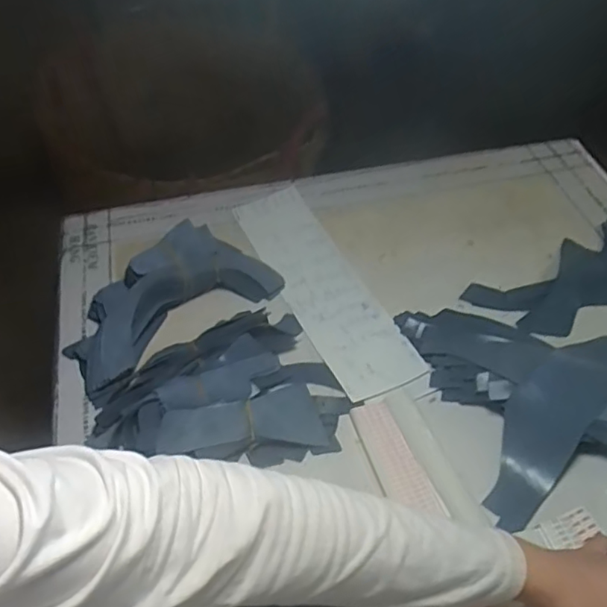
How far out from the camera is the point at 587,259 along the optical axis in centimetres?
70.9

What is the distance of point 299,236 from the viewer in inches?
28.60

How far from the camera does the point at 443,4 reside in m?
1.587

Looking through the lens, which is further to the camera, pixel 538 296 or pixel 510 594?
pixel 538 296

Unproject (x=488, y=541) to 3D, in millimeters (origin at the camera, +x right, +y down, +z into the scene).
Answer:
(116, 150, 373)

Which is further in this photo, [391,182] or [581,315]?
[391,182]

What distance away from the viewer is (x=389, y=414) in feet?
1.863

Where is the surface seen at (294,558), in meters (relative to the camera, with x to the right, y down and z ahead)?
(-0.005, 0.140, 0.317)

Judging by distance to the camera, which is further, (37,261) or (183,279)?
(37,261)

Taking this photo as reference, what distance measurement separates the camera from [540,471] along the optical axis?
528 mm

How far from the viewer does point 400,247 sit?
0.713 metres

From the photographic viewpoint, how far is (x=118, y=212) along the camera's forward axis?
75.3 cm

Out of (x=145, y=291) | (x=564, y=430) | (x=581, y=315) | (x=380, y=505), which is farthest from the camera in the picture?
(x=581, y=315)

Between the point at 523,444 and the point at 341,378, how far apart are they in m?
0.177

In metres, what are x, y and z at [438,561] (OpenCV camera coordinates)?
(0.081, 0.155, 0.354)

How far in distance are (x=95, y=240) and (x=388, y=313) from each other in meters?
0.366

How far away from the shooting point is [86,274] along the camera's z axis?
68.3 centimetres

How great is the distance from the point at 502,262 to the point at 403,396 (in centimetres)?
22.8

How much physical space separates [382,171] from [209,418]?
43.8 centimetres

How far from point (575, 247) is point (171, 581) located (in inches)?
24.24

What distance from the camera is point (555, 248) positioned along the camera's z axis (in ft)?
2.357

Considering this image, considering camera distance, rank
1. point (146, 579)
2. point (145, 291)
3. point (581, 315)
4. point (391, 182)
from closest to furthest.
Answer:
point (146, 579) < point (145, 291) < point (581, 315) < point (391, 182)

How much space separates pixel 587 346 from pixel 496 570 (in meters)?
0.295
